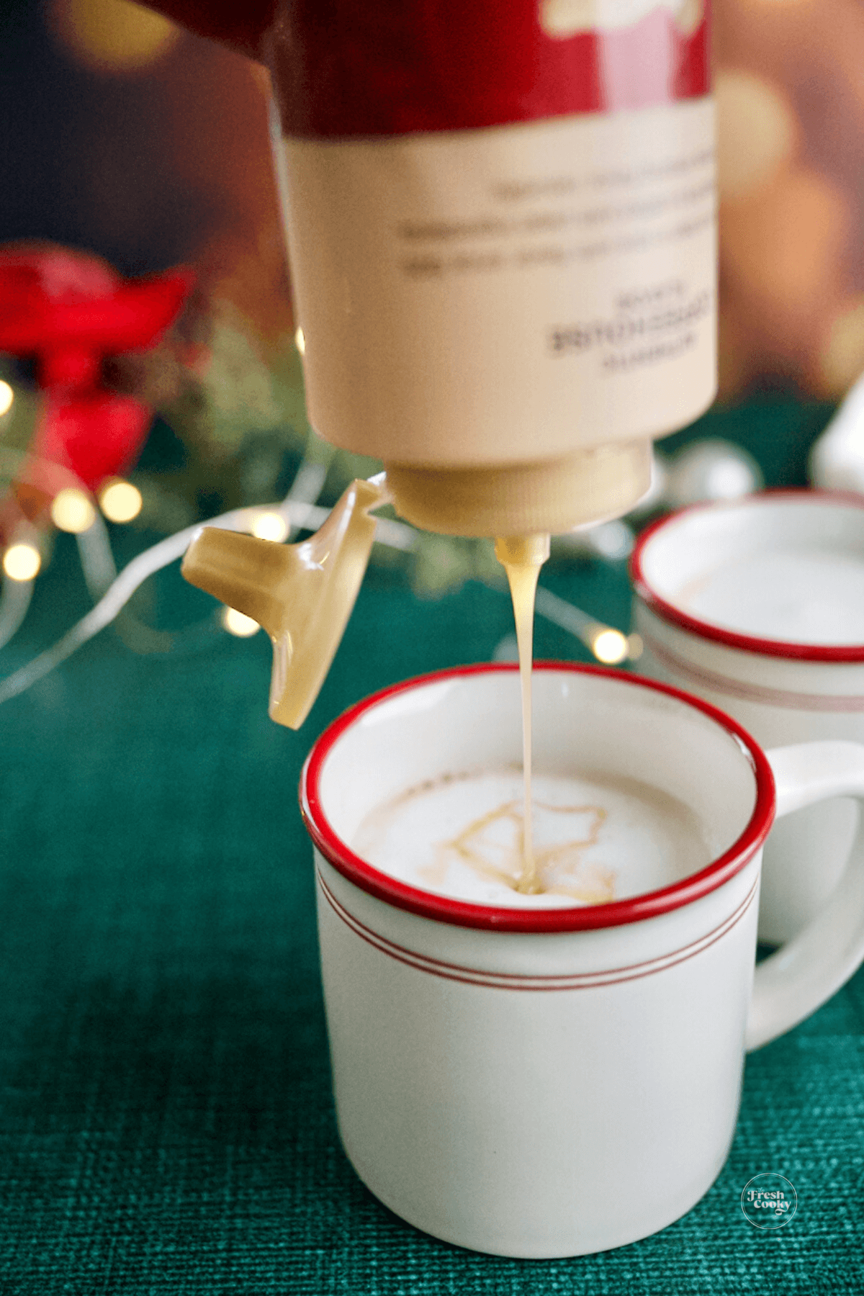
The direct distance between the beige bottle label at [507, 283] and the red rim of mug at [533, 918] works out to 117 mm.
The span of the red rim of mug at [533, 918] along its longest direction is 89 mm.
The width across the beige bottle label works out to 71 mm.
